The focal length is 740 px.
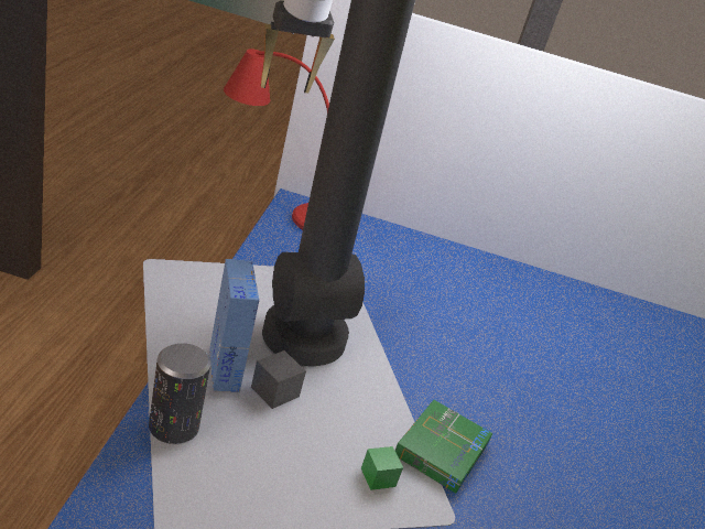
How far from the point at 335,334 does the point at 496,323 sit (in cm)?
36.5

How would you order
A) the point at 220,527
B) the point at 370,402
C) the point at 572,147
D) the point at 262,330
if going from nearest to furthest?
the point at 220,527 < the point at 370,402 < the point at 262,330 < the point at 572,147

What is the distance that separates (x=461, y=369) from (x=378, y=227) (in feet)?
1.504

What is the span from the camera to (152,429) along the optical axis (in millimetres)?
958

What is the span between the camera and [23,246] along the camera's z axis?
87.68 inches

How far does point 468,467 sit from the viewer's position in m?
1.020

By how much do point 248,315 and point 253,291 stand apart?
0.110ft

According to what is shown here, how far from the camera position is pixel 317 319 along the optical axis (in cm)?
114.2

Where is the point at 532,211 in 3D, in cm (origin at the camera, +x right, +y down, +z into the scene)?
(38.1, -11.3, 156.7)

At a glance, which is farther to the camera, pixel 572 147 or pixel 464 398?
pixel 572 147

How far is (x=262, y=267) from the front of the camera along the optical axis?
136.3 centimetres

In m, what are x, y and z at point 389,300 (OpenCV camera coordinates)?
(0.069, 0.067, 1.375)

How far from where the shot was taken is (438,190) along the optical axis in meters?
1.583

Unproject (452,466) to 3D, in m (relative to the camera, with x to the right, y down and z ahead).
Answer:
(0.137, 0.277, 1.014)

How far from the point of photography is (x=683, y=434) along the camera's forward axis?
124.5cm

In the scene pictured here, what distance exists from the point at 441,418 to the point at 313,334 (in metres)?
0.234

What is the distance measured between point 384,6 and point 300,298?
1.397ft

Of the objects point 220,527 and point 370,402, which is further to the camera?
point 370,402

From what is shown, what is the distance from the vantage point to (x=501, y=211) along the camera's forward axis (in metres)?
1.580

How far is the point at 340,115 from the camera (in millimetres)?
991

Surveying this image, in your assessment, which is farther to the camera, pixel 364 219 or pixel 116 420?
pixel 116 420

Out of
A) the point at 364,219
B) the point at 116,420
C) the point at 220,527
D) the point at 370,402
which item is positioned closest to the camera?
the point at 220,527

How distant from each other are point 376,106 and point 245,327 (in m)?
0.346
